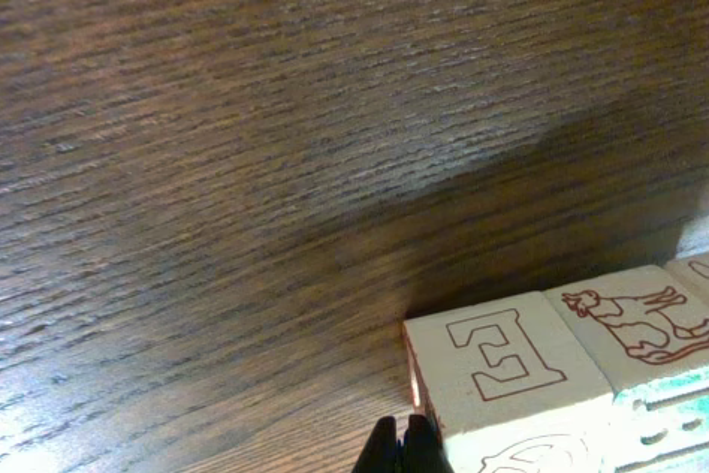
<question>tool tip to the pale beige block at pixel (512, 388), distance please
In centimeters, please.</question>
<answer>2.5 centimeters</answer>
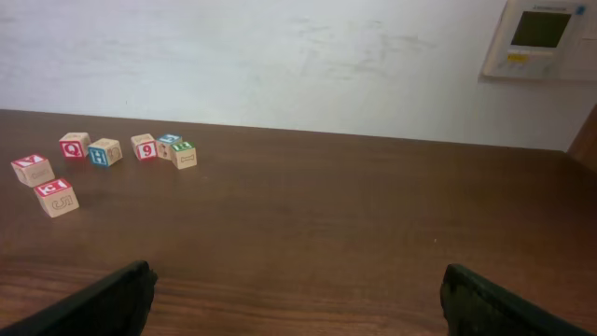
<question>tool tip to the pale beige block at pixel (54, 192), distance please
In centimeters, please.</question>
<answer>37.6 centimeters</answer>
